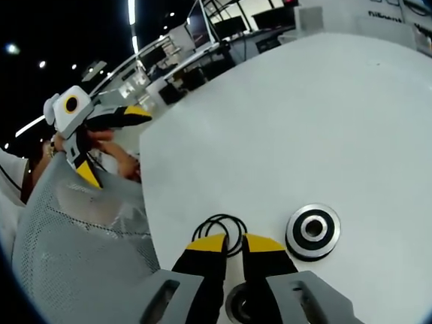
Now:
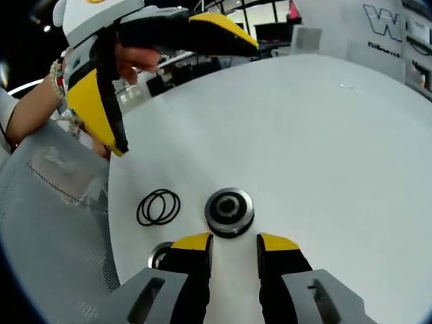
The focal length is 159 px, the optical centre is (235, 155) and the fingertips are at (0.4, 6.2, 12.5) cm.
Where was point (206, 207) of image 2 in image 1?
[287, 230]
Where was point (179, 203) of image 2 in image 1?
[244, 228]
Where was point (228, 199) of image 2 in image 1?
[313, 220]
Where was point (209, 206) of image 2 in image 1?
[292, 229]
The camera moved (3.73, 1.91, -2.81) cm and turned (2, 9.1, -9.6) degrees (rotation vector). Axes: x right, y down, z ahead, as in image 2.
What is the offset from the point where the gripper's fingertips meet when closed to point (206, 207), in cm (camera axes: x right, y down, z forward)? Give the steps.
In image 1: (287, 230)
Lens distortion: too large to triangulate
Depth ≈ 13.2 cm
Right of the camera ≈ -2.5 cm
Down from the camera ≈ 4.6 cm
Offset = (right, down, depth) - fingertips = (-2.5, 4.6, 13.2) - (0.4, 6.2, 12.5) = (-2.9, -1.6, 0.7) cm
Would closing now pinch that exact spot? maybe
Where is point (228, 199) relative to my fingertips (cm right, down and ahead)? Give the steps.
In image 1: (313, 220)
Lens distortion: too large to triangulate
Depth ≈ 13.2 cm
Right of the camera = (x - centre x) · depth / focal length = (228 - 235) · 13.2 / 159 = -0.6 cm
Down from the camera = (y - centre y) · depth / focal length = (199 - 155) · 13.2 / 159 = 3.7 cm
Offset = (right, down, depth) - fingertips = (-0.6, 3.7, 13.2) - (0.4, 6.2, 12.5) = (-1.0, -2.5, 0.7) cm
Would closing now pinch that exact spot? no
